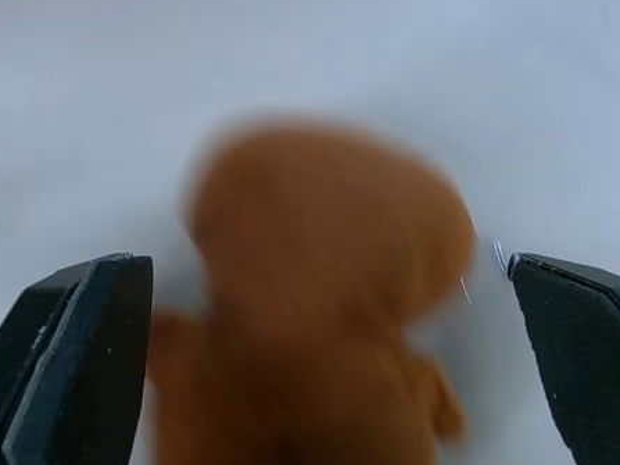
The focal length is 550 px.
1. How far does the spot at (355, 244) lie from the point of view of this shot? Roughly is fine.
11 cm
2. the depth at the toy @ (319, 243)? Roughly is fine.
11 cm
3. Let me check the distance from the spot at (576, 353) to the toy @ (319, 243). Roughly is fine.
5 cm
4. quick check: the spot at (608, 342) or the spot at (255, 304) closer to cam?
The spot at (608, 342)
5. Camera distance of the spot at (233, 188)? Roughly is fine.
12 cm
6. From the camera's point of view, is the spot at (339, 307) more than 6 cm away? (Y/N)
Y
7. How far away from the viewer does the spot at (576, 353) sit? Roughly is fine.
9 cm
